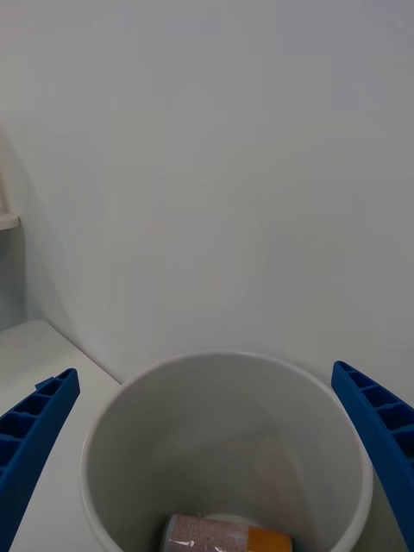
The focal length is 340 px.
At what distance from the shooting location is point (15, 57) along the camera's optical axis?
50.4cm

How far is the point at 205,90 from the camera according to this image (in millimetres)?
300

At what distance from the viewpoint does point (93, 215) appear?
1.636 feet

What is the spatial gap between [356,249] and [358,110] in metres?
0.093

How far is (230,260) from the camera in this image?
1.116 feet

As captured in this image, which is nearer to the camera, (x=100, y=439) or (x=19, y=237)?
(x=100, y=439)

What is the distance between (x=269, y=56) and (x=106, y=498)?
35.5 cm

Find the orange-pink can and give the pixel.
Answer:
[228, 534]

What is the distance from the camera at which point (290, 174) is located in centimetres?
26.7

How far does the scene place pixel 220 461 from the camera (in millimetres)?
360

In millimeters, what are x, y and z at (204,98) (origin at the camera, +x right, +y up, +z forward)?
(-1, 161, 304)

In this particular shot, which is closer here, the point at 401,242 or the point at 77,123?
the point at 401,242

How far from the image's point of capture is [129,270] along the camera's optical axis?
1.566 ft

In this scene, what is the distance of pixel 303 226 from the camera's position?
0.894 feet

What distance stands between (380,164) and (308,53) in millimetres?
92

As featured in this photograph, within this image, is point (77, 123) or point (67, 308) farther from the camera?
point (67, 308)

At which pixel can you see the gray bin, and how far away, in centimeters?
(226, 439), 35.4 centimeters

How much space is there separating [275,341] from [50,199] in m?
0.460

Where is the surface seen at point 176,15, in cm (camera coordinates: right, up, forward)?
(-2.6, 23.1, 29.6)
